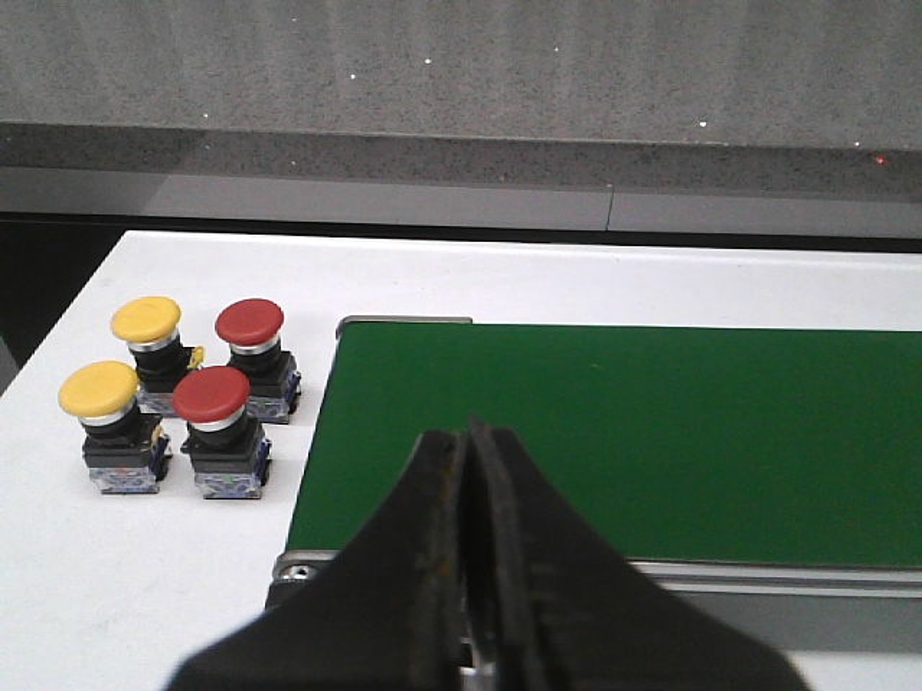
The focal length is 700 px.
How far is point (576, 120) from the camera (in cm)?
55.9
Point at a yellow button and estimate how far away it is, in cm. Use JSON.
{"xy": [97, 389], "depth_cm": 36.3}
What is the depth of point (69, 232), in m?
0.632
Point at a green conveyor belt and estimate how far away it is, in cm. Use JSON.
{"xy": [709, 445], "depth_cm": 34.2}
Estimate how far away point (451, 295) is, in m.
0.543
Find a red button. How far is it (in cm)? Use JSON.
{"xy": [248, 323], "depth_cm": 40.4}
